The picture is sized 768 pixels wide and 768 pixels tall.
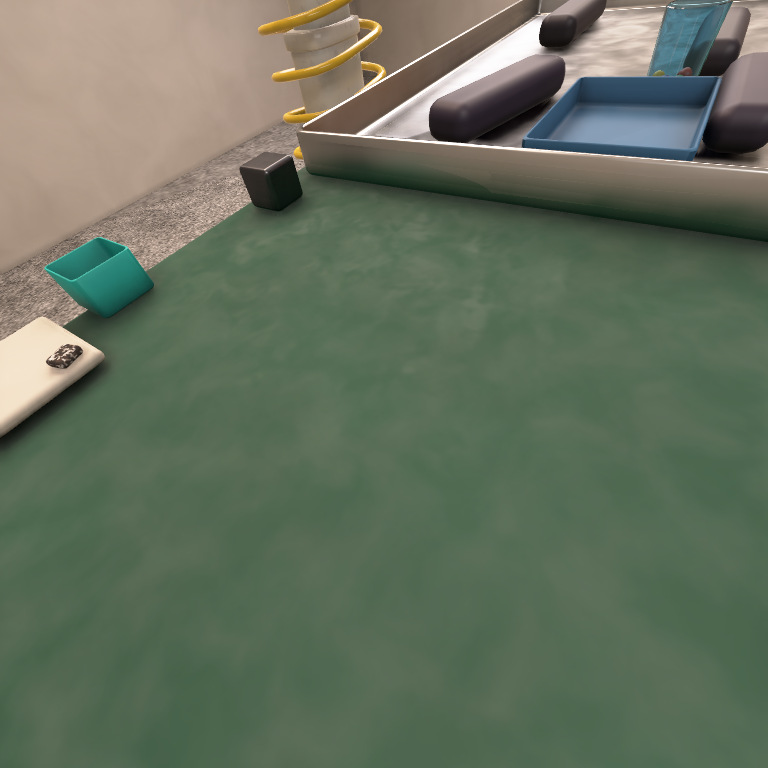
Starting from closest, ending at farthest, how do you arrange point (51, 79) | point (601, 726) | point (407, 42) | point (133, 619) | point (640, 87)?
point (601, 726) < point (133, 619) < point (640, 87) < point (51, 79) < point (407, 42)

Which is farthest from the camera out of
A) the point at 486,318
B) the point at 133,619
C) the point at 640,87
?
the point at 640,87

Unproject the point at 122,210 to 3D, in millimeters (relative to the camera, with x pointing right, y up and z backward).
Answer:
(-1923, 1276, -2741)

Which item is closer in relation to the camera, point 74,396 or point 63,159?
point 74,396

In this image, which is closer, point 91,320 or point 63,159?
point 91,320

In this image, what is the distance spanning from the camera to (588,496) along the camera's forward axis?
0.199 m

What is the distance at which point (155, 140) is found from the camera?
278.4 centimetres

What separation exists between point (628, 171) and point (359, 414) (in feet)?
1.031

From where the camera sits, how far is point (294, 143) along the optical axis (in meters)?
3.161

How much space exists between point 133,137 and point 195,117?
1.781 ft

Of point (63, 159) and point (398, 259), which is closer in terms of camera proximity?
point (398, 259)

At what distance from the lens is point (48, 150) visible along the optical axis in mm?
2326

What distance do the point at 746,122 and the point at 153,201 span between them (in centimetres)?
335.9

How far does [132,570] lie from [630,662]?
248mm

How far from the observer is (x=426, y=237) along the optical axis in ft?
1.252

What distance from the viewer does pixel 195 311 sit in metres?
0.354

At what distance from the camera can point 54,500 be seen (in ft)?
0.796

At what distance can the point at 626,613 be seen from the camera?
166 mm

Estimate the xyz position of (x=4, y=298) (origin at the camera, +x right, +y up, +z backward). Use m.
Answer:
(-2.190, 0.493, -2.151)

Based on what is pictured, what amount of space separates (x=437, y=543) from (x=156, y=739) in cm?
14.8

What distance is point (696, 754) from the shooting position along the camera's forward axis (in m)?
0.137

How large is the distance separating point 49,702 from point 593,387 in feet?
1.094

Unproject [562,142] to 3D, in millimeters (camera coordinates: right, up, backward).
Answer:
(184, 249, -385)
